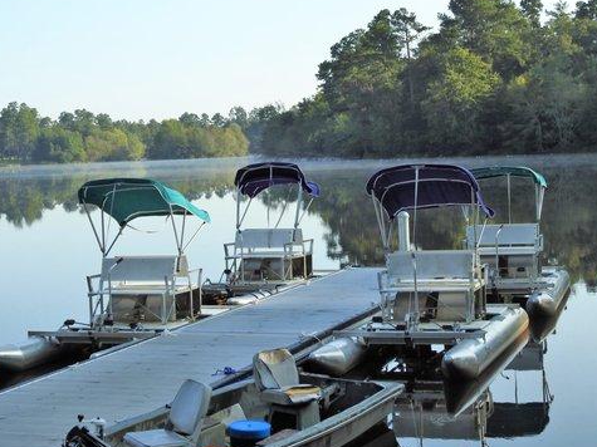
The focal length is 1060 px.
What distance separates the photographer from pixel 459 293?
15380 millimetres

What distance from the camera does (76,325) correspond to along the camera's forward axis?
16112 mm

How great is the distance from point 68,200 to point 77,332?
5470cm

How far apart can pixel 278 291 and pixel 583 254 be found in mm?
11229

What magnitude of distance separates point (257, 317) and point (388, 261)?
2.84m

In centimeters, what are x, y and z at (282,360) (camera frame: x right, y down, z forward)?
(-17, 142, 1095)

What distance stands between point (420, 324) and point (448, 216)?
90.3ft

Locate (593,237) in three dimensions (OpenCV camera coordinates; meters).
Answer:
(8.72, 0.43, 31.22)

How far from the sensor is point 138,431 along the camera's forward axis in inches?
377

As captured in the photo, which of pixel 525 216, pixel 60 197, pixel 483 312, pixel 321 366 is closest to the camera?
pixel 321 366

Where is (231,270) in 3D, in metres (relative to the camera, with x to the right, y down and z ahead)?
(-1.37, 0.97, 21.91)

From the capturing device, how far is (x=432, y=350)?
1585 cm

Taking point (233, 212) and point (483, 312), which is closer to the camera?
point (483, 312)

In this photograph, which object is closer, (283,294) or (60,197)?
(283,294)

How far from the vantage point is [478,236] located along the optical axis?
18.9 m

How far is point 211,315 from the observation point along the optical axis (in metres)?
17.0

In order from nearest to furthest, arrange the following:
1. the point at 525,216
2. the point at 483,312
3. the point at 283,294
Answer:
1. the point at 483,312
2. the point at 283,294
3. the point at 525,216

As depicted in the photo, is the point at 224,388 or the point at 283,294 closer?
the point at 224,388

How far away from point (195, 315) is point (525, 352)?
521 centimetres

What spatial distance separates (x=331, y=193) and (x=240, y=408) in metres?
49.0

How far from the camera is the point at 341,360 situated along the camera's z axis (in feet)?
44.8

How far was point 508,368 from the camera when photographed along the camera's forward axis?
15.0 m

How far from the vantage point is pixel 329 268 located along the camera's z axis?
28058 millimetres
